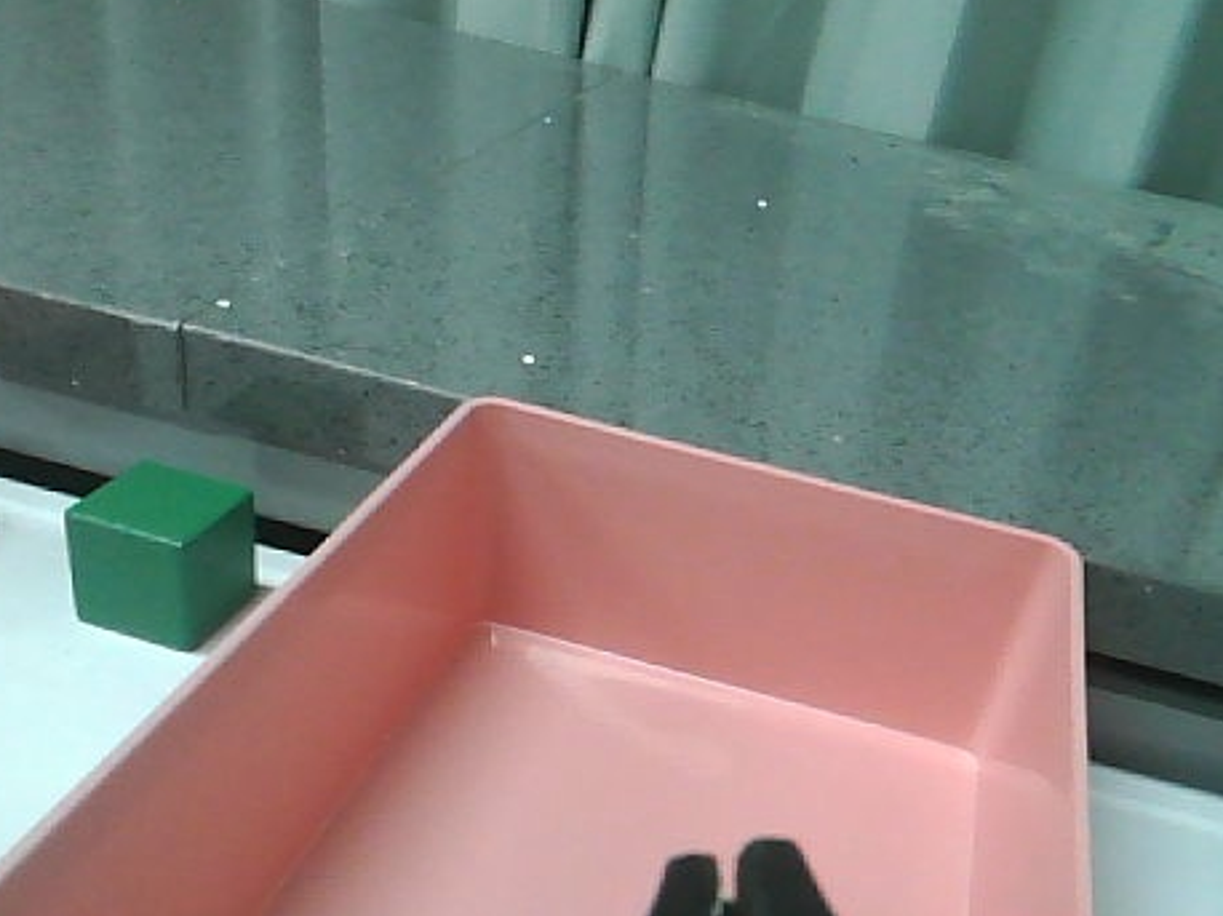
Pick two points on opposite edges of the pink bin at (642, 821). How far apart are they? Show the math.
Real span ≈ 26.7 cm
Opposite edges: (29, 841), (1083, 807)
Apparent span = √((1083 - 29)² + (841 - 807)²) = 1055 px
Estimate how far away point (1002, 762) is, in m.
0.49
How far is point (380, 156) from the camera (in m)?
0.75
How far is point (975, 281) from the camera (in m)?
0.77
